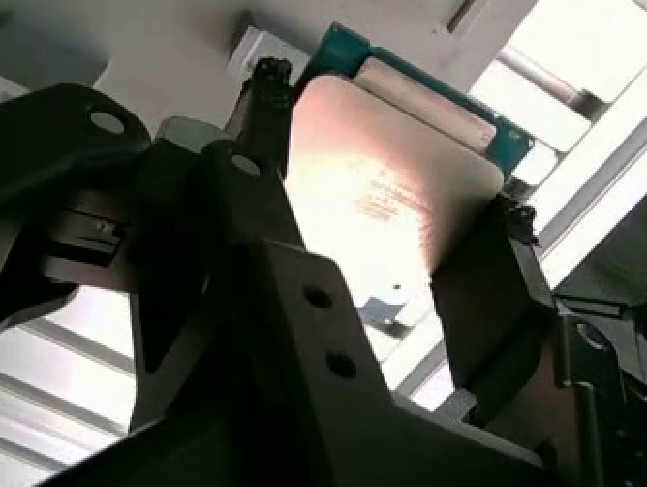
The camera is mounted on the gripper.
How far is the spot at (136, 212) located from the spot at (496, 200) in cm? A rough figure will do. About 7 cm.
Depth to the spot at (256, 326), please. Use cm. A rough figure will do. About 8 cm.
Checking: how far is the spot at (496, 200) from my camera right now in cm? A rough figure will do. About 15 cm.
